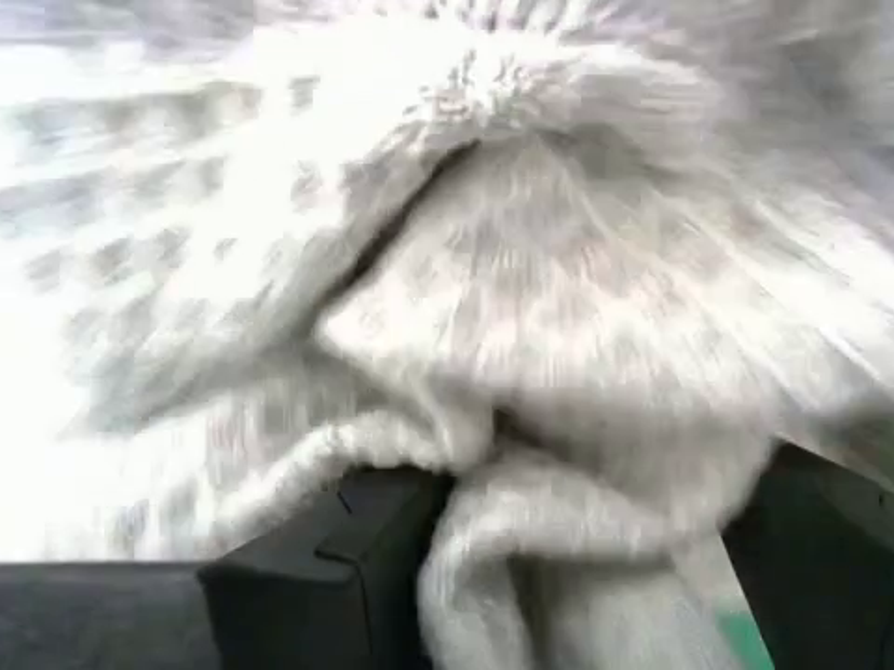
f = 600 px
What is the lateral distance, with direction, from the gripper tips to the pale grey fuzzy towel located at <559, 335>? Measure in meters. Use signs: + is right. -0.006
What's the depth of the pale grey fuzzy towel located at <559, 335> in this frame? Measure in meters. 0.078
